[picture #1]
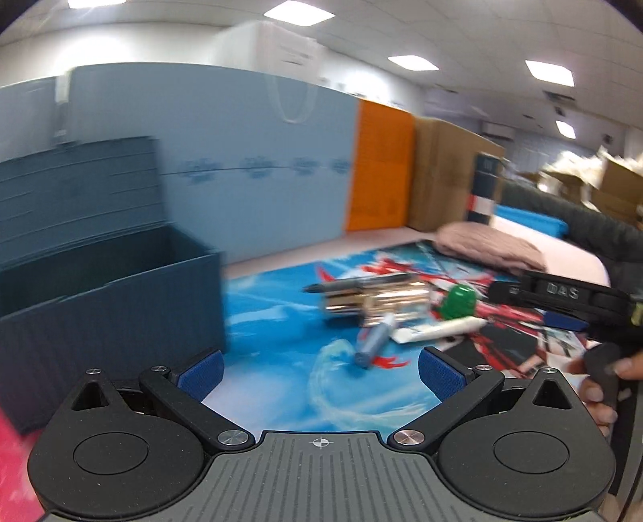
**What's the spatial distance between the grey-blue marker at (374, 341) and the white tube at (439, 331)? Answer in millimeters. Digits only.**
76

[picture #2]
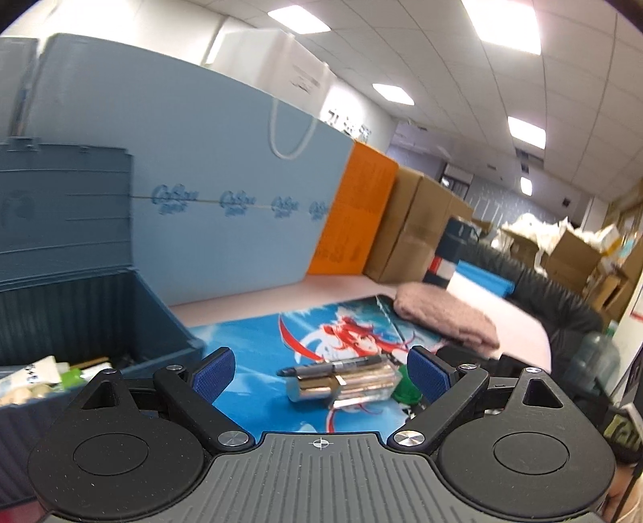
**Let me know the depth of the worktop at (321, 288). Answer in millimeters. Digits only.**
560

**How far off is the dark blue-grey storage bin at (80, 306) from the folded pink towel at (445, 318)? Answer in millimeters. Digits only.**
551

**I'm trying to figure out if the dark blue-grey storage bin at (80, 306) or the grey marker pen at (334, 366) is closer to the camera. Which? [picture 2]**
dark blue-grey storage bin

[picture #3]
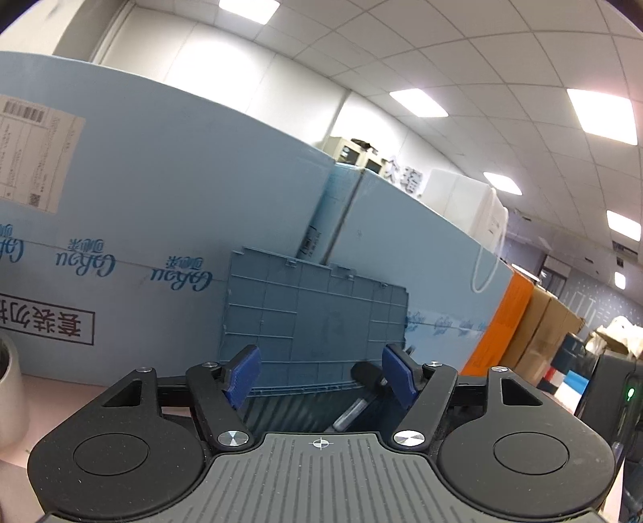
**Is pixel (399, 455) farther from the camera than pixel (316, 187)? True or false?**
False.

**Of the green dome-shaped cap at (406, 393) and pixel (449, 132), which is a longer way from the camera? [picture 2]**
pixel (449, 132)

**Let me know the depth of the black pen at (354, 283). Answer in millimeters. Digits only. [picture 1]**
293

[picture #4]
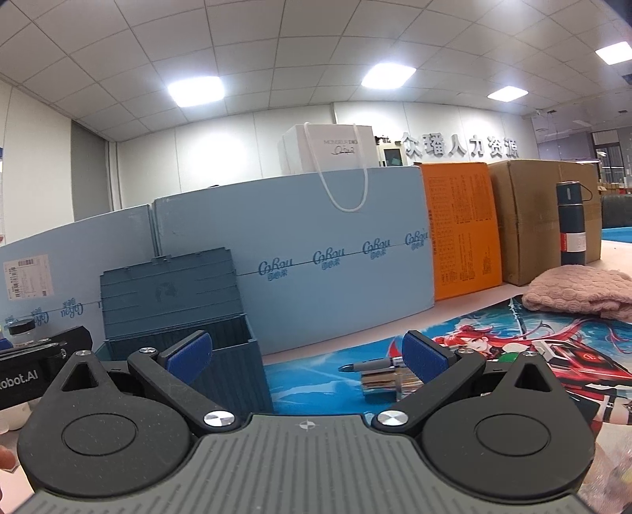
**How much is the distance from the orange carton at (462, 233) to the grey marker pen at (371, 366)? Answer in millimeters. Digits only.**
410

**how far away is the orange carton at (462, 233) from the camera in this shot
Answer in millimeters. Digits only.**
556

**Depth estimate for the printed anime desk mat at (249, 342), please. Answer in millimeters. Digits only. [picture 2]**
335

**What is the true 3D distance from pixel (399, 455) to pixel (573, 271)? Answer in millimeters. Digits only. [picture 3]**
7133

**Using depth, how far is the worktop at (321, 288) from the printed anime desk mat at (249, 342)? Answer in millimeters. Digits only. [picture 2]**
245

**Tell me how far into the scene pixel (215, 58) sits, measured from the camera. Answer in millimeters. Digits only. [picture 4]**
2248

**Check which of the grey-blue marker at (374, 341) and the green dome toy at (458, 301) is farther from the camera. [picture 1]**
green dome toy

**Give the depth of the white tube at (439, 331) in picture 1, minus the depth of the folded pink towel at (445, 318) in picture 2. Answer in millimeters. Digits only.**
-244

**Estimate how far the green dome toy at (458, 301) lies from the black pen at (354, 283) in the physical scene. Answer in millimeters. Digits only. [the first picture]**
130

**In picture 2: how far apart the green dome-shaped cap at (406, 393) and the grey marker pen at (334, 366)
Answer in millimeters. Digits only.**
111

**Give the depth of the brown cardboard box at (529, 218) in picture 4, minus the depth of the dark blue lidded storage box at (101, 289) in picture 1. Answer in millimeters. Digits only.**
356

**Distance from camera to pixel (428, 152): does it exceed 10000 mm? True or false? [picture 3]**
False.

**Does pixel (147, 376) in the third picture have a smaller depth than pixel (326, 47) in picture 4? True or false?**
True.

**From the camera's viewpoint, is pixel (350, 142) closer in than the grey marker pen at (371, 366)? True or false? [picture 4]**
False.

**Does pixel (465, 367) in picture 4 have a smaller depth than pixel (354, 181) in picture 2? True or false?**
True.

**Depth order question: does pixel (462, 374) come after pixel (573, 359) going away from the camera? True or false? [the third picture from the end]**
False.

